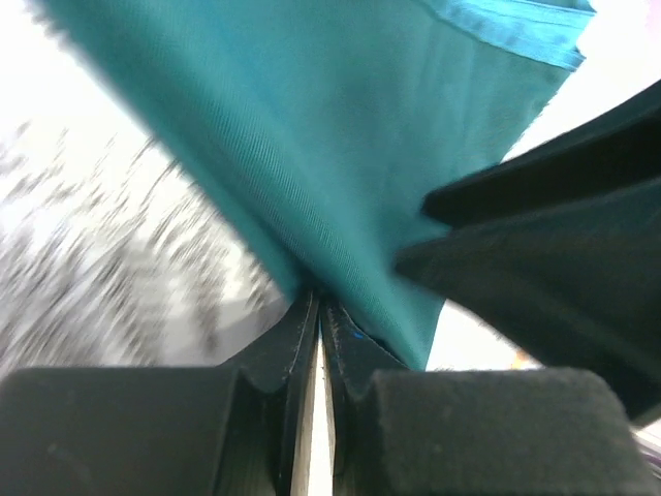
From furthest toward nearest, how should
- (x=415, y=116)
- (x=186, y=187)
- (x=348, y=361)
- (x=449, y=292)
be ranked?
1. (x=415, y=116)
2. (x=449, y=292)
3. (x=186, y=187)
4. (x=348, y=361)

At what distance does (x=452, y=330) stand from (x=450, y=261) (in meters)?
0.136

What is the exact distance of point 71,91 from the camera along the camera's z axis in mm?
87

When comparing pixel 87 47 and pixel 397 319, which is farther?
pixel 397 319

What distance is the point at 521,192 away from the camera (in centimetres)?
13.4

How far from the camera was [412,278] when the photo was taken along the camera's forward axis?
0.136 meters

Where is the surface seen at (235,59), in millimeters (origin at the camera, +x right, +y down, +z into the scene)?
(-23, -51, 108)

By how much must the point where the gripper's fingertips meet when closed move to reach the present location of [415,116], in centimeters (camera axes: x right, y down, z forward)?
(4.0, -7.4, 1.8)

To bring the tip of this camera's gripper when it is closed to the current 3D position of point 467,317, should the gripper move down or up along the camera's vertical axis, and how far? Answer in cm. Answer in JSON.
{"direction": "down", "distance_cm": 2.3}

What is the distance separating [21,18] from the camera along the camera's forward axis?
0.079 m

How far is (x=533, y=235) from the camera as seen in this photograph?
102mm

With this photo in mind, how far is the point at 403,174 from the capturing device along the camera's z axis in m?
0.169

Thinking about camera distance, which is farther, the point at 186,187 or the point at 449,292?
the point at 449,292

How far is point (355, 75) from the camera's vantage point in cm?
14.1

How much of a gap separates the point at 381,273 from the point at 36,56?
11.0 cm

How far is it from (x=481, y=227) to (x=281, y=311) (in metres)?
0.073

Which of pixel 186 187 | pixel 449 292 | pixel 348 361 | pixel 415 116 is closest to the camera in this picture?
pixel 348 361

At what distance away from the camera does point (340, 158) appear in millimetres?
145

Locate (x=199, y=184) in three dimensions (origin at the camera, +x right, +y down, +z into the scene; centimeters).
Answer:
(-3.4, -1.9, 11.2)

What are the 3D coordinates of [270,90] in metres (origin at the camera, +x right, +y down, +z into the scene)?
(-0.016, -0.048, 0.120)

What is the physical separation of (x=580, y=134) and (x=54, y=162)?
140mm

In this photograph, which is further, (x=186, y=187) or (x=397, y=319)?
(x=397, y=319)

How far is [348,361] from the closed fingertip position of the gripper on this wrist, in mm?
66

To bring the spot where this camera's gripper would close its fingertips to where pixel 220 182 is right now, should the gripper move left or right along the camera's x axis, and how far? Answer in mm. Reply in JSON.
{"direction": "left", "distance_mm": 27}

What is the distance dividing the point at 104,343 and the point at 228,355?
0.040 m

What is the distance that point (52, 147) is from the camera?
8.7 centimetres
